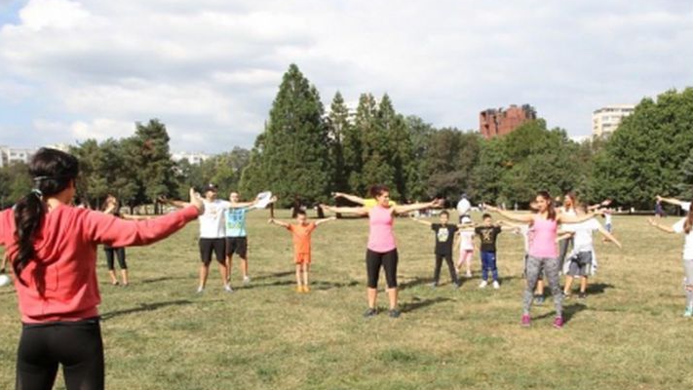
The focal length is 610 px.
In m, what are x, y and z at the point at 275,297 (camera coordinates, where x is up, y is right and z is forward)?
(-2.20, -1.51, 13.08)

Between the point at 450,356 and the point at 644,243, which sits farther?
the point at 644,243

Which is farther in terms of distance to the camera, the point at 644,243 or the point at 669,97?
the point at 669,97

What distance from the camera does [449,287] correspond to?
14.6 meters

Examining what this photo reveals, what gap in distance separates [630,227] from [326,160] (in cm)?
3057

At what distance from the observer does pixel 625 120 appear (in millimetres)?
64765

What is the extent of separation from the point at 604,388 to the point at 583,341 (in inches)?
86.9

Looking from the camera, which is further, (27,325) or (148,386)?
(148,386)

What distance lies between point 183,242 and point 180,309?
18804 mm

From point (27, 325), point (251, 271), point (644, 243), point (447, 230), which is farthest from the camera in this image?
point (644, 243)

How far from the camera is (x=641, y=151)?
61728 millimetres

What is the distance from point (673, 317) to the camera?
1055 centimetres

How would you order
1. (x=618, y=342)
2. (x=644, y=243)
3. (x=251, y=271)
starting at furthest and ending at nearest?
(x=644, y=243), (x=251, y=271), (x=618, y=342)

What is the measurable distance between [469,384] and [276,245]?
21.6 meters

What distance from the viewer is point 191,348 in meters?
8.74

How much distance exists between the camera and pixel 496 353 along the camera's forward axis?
8228 millimetres

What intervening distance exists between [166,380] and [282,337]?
236cm

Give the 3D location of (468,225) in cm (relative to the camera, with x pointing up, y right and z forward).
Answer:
(-81, 320, 1589)

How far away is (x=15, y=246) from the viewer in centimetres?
362

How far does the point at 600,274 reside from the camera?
16.8 meters

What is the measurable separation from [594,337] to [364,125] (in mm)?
58774

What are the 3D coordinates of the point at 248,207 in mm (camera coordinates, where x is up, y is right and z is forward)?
(-200, -1576, 9911)

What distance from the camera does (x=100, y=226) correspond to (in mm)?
3737
